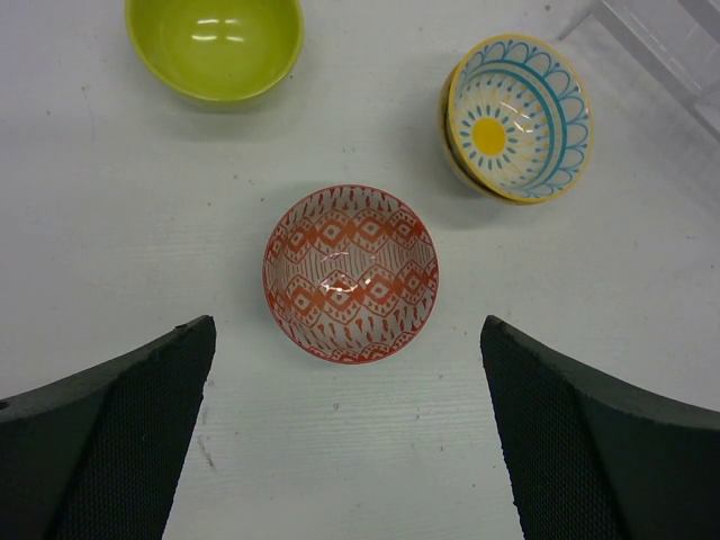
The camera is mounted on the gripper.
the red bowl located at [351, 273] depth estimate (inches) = 13
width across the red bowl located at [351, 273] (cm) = 12
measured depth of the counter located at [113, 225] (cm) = 31
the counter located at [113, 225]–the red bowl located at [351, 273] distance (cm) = 17
